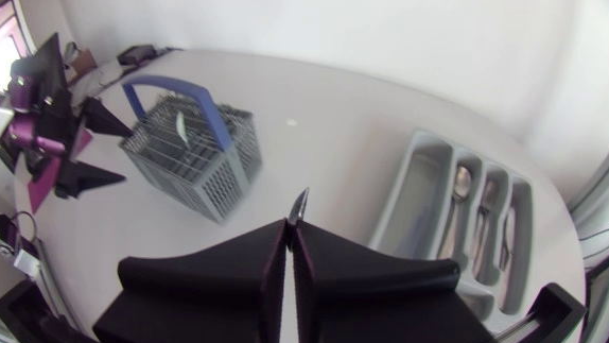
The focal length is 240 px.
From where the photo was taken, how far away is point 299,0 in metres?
0.544

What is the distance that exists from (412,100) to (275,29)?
0.456 meters

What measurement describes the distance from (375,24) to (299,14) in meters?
0.217

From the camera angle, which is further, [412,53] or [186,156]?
[412,53]

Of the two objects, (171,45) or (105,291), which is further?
(171,45)

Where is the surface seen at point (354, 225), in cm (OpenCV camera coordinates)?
(7.8, 8.4, 36.3)

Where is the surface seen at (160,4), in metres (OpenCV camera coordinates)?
(-0.611, -0.713, 0.714)

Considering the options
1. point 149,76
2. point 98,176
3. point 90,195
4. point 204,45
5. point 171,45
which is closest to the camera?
point 98,176

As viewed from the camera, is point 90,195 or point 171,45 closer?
point 90,195

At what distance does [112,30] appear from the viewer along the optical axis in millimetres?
974

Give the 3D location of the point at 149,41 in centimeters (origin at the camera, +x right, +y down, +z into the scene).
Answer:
(-80.7, -67.2, 93.4)

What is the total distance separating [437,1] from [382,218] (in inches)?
19.76

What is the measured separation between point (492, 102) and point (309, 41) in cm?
56.2

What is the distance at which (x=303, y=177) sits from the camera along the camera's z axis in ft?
1.394

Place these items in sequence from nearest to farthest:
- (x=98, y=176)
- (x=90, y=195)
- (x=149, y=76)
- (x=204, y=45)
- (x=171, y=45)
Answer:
(x=98, y=176), (x=149, y=76), (x=90, y=195), (x=204, y=45), (x=171, y=45)

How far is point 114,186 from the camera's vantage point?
42.6 cm

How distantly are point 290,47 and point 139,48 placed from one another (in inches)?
31.93

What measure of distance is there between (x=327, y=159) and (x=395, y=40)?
37.6 centimetres

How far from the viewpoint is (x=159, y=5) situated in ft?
2.363

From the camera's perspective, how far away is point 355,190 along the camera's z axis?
403 mm

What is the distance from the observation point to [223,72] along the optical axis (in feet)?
2.248

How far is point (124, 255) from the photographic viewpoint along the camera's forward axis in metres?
0.332

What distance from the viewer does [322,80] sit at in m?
0.622
